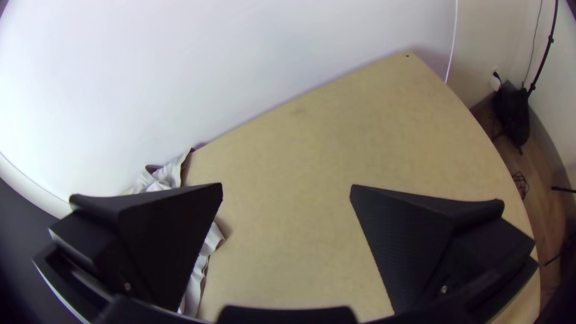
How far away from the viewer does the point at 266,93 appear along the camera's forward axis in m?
0.471

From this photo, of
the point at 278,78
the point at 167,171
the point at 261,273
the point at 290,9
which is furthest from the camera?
the point at 167,171

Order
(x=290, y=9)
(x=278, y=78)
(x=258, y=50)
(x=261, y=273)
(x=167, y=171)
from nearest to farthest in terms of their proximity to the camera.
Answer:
(x=261, y=273) → (x=290, y=9) → (x=258, y=50) → (x=278, y=78) → (x=167, y=171)

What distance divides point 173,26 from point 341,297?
20.43 inches

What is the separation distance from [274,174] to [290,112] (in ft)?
0.465

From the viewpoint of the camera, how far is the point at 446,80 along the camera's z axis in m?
0.602

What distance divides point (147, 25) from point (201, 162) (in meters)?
0.341

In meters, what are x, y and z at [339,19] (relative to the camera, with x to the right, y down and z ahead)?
(0.108, -0.239, 0.361)

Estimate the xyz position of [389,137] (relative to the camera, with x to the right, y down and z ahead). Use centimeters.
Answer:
(17.6, 0.1, 32.5)

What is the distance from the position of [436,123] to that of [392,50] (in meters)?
0.245

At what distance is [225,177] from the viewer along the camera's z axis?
424 mm

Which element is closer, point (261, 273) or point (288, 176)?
point (261, 273)

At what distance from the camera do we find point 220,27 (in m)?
0.322

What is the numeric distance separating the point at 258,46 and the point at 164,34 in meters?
0.188

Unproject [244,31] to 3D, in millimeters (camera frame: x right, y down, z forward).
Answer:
(-79, -195, 341)

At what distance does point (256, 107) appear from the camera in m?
0.492

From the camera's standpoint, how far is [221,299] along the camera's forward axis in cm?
28.2

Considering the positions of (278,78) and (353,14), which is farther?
(278,78)

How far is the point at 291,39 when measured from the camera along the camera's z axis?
1.240 ft

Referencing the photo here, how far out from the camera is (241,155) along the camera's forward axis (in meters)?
0.437

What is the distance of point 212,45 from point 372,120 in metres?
0.331

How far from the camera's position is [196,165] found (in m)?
0.481

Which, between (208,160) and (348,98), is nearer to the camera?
(348,98)
